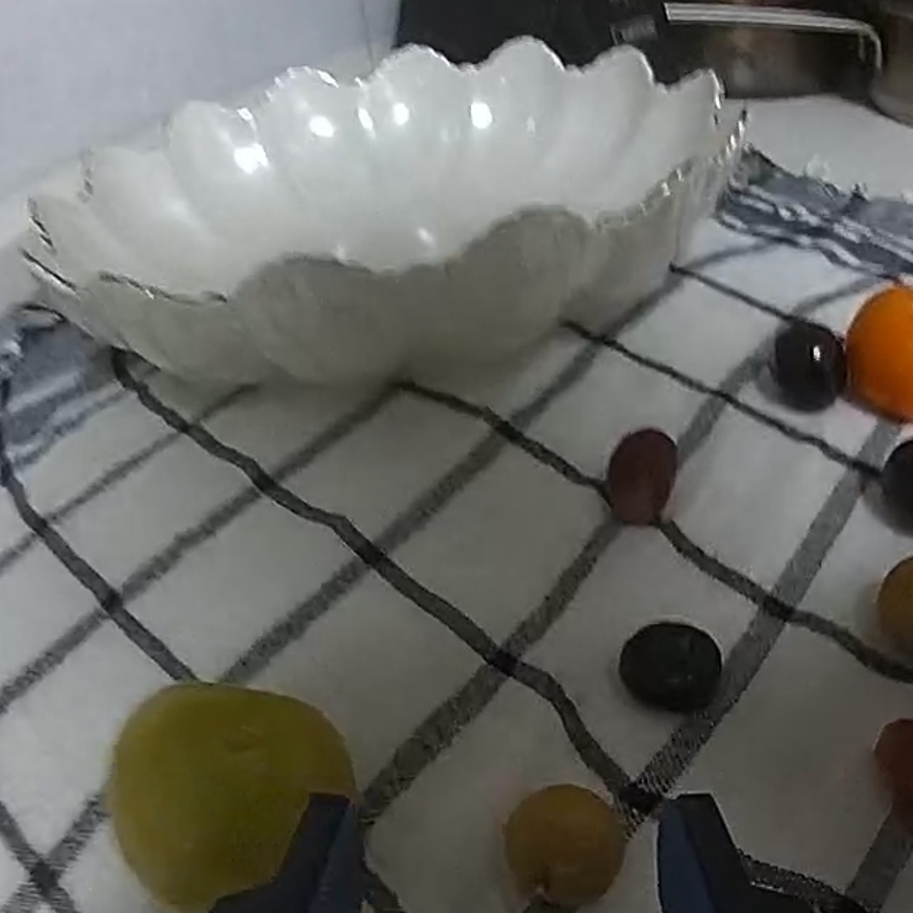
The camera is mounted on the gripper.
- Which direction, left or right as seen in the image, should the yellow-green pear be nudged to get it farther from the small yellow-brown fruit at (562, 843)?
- Left
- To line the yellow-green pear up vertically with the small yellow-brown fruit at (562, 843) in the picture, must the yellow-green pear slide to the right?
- Yes
